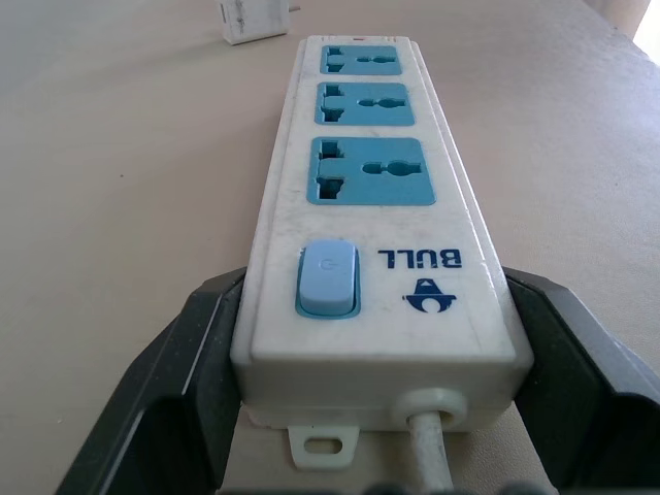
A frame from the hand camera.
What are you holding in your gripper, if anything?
I'm holding a white power strip between my black gripper fingers.

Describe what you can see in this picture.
A black gripper has its fingers on either side of a white power strip with blue sockets, resting on a pale surface with another small white object behind it.

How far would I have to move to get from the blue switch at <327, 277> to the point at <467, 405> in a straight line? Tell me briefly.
I get 0.038 metres.

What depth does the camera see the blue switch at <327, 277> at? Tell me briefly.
0.079 metres.

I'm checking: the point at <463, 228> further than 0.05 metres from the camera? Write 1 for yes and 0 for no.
1

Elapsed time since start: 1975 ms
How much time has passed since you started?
1975 ms

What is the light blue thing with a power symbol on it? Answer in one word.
Switch

